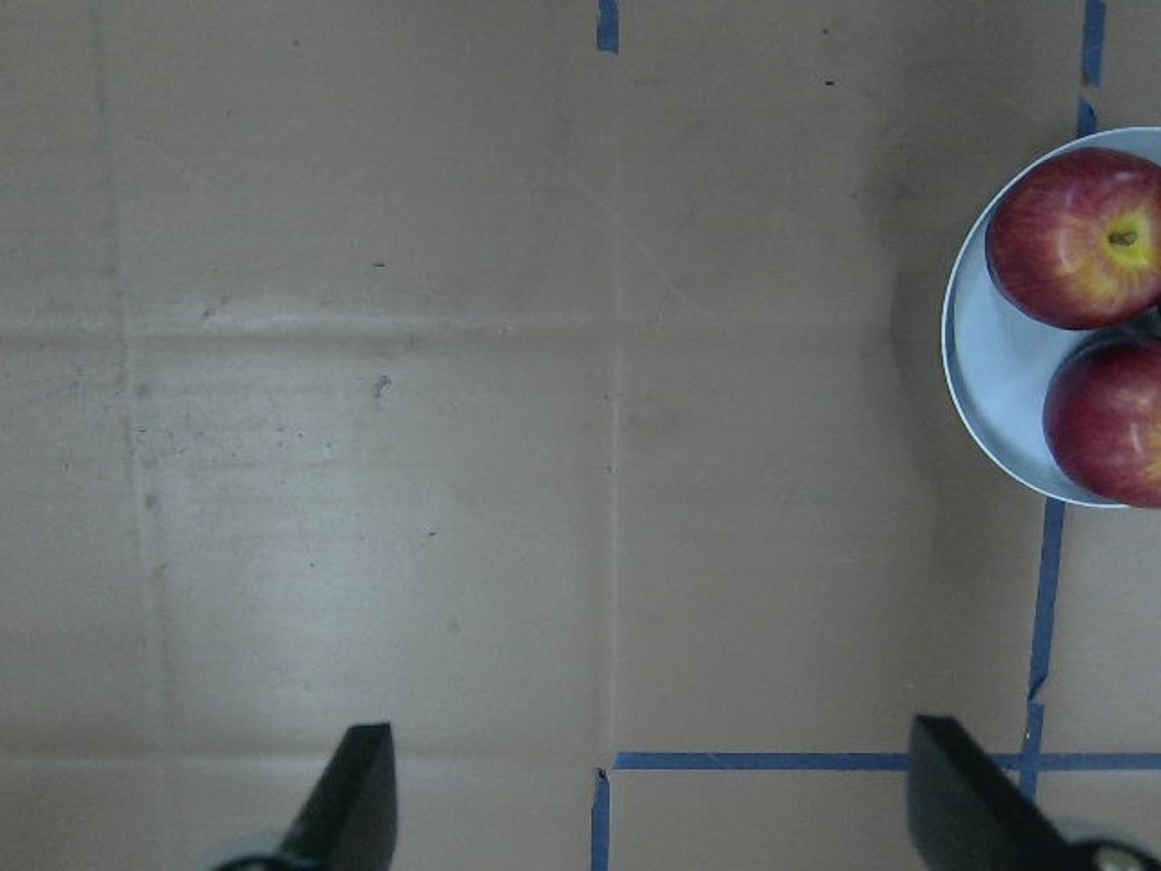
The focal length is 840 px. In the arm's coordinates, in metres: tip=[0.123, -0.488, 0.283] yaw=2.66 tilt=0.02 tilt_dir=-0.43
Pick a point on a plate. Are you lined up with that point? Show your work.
Plate: pixel (1002, 354)
Going straight down, the gripper lands at: (620, 497)
Error right in the image ≈ 0.191 m
Error up in the image ≈ 0.071 m
Image right, in the arm's axes = (cos(yaw), sin(yaw)) = (cos(2.66), sin(2.66)) = (-0.886, 0.463)
Image up, in the arm's axes = (-sin(yaw), cos(yaw)) = (-0.463, -0.886)
Move = error right · image right + error up · image up = 0.191 · (-0.886, 0.463) + 0.071 · (-0.463, -0.886) = (-0.202, 0.026) m
Goal = tip + move = (0.123, -0.488) + (-0.202, 0.026) = (-0.079, -0.462) m
Length of the move = √((-0.202)² + 0.026²) = 0.204 m
Lined up (within 0.02 m)? 0.204 ≥ 0.02, so no
